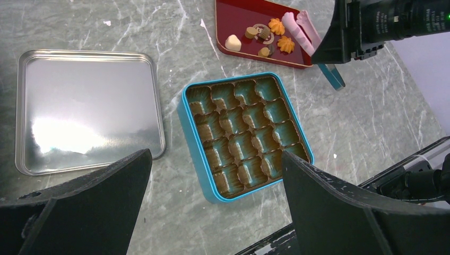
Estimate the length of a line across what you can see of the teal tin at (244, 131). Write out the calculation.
True span ≈ 18.3 cm
Opposite edges: (226, 78), (263, 188)
Span in pixels = sqrt((263 - 226)^2 + (188 - 78)^2) = 116 px
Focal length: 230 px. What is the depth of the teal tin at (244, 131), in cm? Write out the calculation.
Distance = focal length * true span / span in pixels = 230 * 18.3 / 116 = 36.3 cm
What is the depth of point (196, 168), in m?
0.36
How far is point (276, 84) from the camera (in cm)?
41.4
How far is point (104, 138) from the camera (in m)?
0.34
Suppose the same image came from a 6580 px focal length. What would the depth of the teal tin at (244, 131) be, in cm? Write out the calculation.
Distance = focal length * true span / span in pixels = 6580 * 18.3 / 116 = 1038.1 cm
